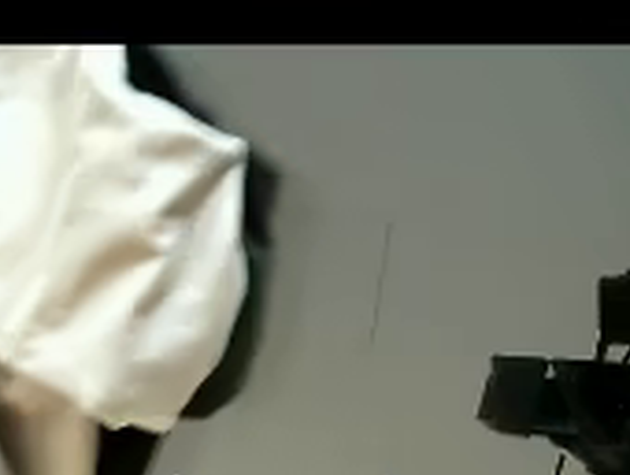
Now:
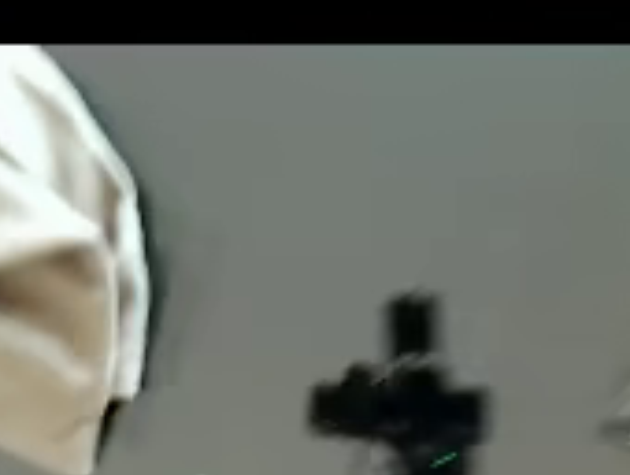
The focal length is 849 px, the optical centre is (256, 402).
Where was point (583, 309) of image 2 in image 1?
out of view
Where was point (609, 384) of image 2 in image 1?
out of view
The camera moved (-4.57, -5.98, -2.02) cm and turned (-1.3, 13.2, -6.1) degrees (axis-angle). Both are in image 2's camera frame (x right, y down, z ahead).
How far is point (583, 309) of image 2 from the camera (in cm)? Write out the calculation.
Same point in image 1: out of view, so can't triangulate
Estimated depth: about 36.7 cm
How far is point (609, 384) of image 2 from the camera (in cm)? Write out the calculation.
Same point in image 1: out of view, so can't triangulate
Estimated depth: about 36.6 cm
